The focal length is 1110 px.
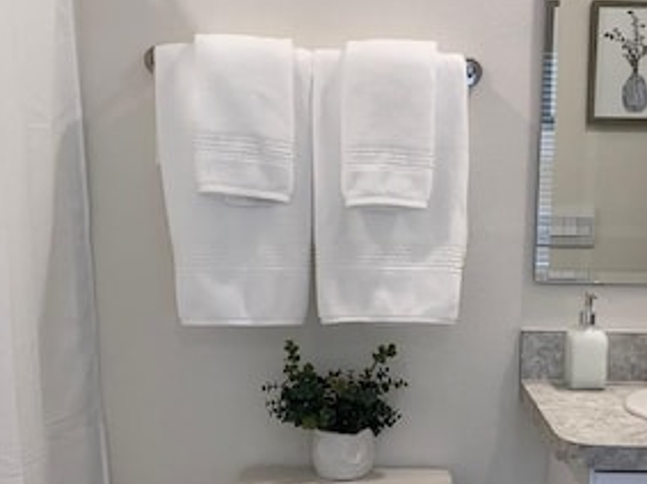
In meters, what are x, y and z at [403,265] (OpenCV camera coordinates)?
(0.15, 0.05, 2.07)

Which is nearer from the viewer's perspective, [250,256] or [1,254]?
[1,254]

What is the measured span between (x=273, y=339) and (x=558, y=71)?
0.78 metres

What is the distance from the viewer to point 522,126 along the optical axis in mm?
2201

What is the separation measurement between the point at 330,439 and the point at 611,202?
729 mm

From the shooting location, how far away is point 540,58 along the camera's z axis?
2.19m

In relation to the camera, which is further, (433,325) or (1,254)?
(433,325)

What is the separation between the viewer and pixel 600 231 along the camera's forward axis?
219cm

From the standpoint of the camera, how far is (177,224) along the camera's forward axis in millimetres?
2077

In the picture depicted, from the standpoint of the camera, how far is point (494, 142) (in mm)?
2208

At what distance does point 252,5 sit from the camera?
222 centimetres

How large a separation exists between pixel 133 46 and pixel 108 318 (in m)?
0.53

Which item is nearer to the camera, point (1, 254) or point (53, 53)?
point (1, 254)

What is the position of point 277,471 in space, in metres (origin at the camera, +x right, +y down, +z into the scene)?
(-0.09, 0.46, 2.23)

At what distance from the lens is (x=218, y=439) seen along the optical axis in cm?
228

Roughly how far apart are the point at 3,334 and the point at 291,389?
0.60m

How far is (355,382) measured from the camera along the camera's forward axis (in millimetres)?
2195

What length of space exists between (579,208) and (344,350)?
0.55 meters

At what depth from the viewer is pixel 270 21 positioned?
2221 millimetres

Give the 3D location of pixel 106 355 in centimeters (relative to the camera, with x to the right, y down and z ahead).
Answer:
(-43, 23, 228)

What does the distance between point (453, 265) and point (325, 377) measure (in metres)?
0.36
